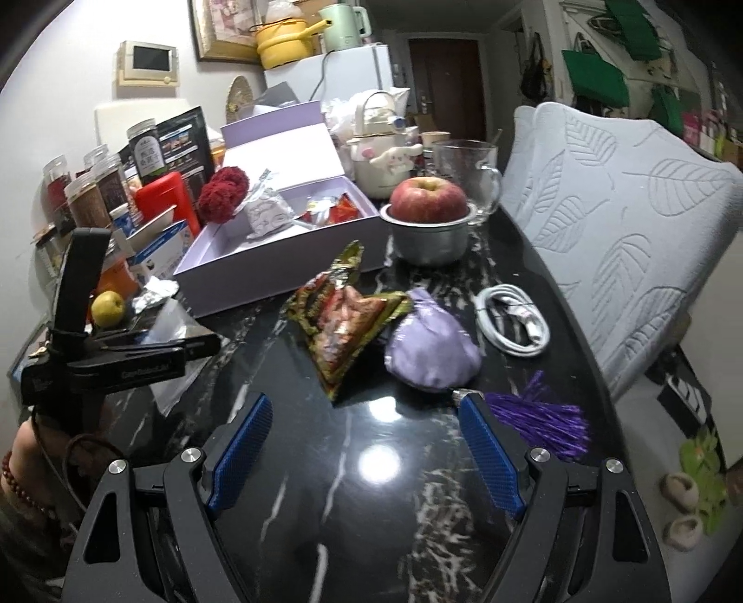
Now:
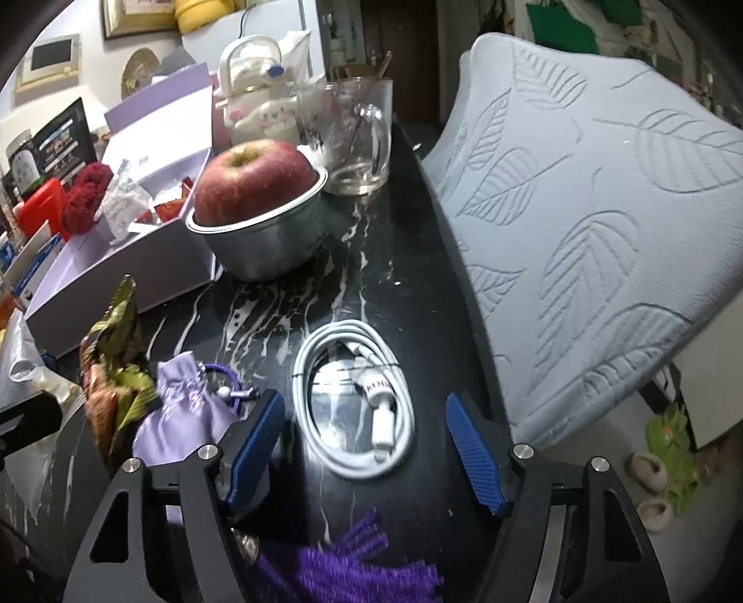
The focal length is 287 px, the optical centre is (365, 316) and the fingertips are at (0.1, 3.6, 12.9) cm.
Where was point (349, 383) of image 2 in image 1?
[504, 318]
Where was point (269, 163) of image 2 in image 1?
[452, 192]
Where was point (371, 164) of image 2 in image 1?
[487, 205]
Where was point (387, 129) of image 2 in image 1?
[499, 182]
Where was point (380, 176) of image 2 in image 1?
[490, 213]
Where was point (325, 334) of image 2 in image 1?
[490, 291]
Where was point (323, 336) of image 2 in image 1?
[489, 292]
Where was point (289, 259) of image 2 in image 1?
[452, 255]
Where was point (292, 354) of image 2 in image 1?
[468, 304]
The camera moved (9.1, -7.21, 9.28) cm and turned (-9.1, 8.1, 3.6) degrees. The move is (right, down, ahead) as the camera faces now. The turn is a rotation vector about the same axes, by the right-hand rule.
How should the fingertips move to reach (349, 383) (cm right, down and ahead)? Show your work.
Match in image 1: (504, 318)
Lens distortion: small
Corrected for the turn = (504, 318) rotated by (9.1, -8.1, -3.6) degrees = (457, 266)
Shift in y = 266 - 383 = -117 px
Pixels from centre = 266 - 316 = -50 px
Depth = (focal length * move down - pixels from centre * move ahead) / shift = (287 * (-7.21) - (-50) * 9.28) / (-117) = (-2069.27 - (-464)) / (-117) = -1605.27 / (-117) = 13.7 cm
Right of the camera = (x - centre x) * depth / focal length = (349 - 365) * 13.7 / 287 = -0.8 cm
Down from the camera = (y - centre y) * depth / focal length = (383 - 316) * 13.7 / 287 = 3.2 cm
Offset = (right, down, depth) - fingertips = (-0.8, 3.2, 13.7) - (0.1, 3.6, 12.9) = (-0.9, -0.4, 0.8) cm
Would closing now pinch that exact spot? maybe
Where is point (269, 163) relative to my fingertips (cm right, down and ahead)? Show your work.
Match in image 1: (452, 192)
Lens distortion: too large to triangulate
Estimated depth ~ 13.4 cm
Right of the camera ~ -5.3 cm
Down from the camera ~ -8.4 cm
Offset = (right, down, depth) - fingertips = (-5.3, -8.4, 13.4) - (0.1, 3.6, 12.9) = (-5.4, -12.0, 0.5) cm
Would closing now pinch that exact spot? no
